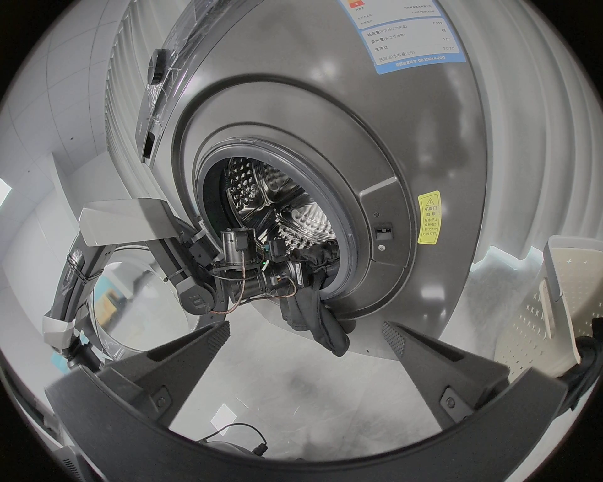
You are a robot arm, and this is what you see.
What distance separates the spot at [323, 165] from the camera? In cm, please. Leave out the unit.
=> 14.9
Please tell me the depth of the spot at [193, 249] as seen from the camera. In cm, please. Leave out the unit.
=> 34.7
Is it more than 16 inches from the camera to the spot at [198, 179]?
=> nope
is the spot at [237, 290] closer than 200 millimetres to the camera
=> nope
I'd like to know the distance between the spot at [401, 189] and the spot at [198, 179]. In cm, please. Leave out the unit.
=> 29.7
